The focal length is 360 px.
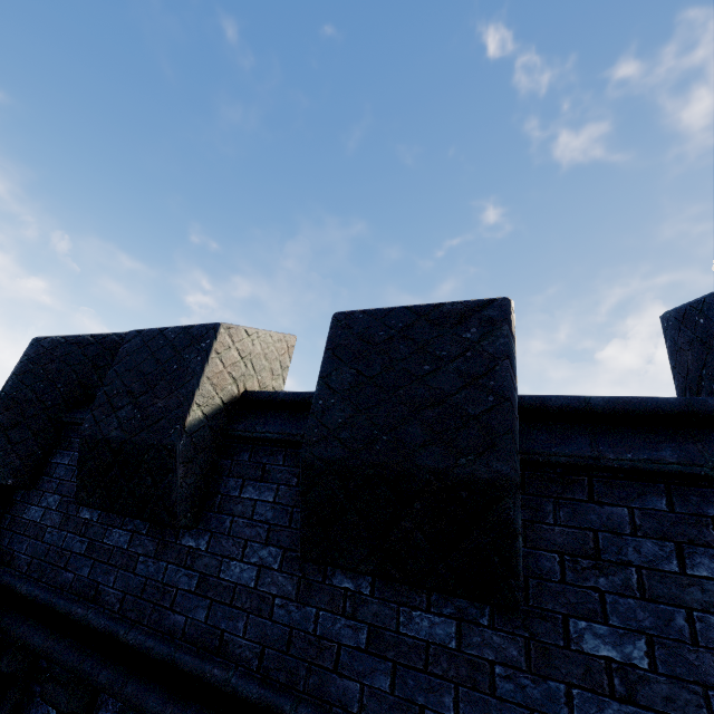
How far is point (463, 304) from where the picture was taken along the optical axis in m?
2.46

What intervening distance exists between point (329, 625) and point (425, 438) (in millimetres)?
1445

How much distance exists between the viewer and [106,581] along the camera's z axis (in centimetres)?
323

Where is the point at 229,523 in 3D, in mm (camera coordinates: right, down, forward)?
(-1076, 1404, 3006)

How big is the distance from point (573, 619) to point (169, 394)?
3.33 metres

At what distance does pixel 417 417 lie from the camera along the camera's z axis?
223cm

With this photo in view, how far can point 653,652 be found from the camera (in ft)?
5.84

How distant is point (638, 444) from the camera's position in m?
2.15

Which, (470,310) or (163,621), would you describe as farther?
(163,621)

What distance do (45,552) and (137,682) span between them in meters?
1.79

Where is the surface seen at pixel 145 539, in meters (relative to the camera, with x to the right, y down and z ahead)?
(-1.93, 1.67, 3.27)

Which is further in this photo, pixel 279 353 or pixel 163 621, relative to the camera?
pixel 279 353

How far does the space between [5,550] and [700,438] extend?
251 inches

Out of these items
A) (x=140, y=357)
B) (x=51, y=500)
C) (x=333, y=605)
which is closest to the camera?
(x=333, y=605)

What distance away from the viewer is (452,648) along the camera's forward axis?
208 cm

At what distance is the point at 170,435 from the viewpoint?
299 centimetres

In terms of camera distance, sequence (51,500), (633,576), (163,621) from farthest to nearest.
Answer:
1. (51,500)
2. (163,621)
3. (633,576)

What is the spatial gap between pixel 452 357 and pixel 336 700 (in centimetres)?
223

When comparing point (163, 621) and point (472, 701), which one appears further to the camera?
point (163, 621)

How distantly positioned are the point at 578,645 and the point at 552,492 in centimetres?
76

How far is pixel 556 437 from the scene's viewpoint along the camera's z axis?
7.68 ft

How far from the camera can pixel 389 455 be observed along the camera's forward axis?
2.19m

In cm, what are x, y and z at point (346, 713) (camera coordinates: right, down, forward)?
(-6, 214, 214)
